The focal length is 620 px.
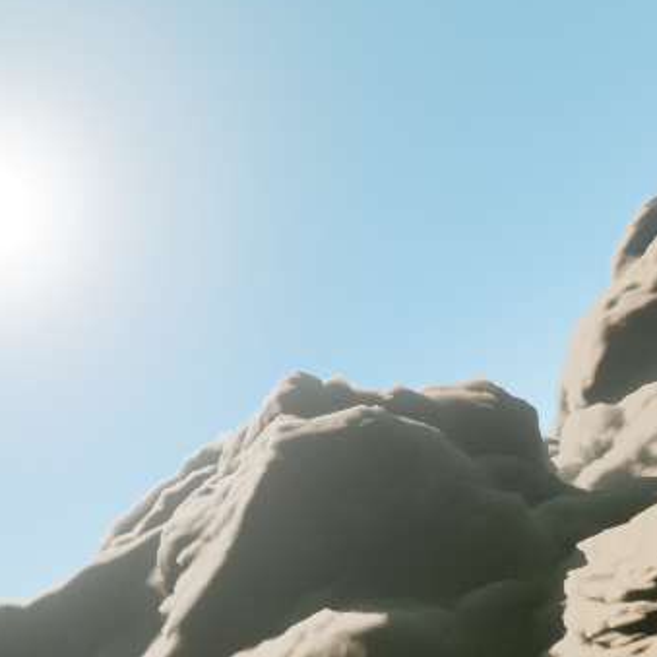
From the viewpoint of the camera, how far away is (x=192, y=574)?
124 feet

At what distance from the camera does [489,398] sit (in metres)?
66.7

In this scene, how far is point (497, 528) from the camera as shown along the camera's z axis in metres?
35.7

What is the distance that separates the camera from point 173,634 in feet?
108

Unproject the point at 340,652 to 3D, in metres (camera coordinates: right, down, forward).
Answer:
(0.49, 13.37, 23.72)

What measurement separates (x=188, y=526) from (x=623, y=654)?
112ft

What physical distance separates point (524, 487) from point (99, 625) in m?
37.0

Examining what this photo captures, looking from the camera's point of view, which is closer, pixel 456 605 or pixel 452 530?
pixel 456 605

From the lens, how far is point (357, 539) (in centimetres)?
3845

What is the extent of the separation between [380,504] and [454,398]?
101ft

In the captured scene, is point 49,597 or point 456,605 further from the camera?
point 49,597

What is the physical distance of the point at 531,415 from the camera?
66630 millimetres

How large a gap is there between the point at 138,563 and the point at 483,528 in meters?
27.8

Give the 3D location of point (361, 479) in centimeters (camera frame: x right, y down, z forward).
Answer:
(228, 1040, 4004)

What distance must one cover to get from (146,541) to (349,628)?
1142 inches

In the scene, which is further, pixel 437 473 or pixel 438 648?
pixel 437 473

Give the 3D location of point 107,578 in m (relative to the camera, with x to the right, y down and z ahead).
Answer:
(-16.62, 19.51, 46.88)

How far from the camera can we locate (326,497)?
3924cm

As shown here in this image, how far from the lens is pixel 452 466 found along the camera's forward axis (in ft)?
155

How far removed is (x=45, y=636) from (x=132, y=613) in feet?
24.1

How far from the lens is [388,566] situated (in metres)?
35.5

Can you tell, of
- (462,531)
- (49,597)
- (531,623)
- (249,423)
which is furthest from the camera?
(249,423)

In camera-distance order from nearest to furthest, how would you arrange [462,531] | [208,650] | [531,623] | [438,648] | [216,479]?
[438,648] < [531,623] < [208,650] < [462,531] < [216,479]
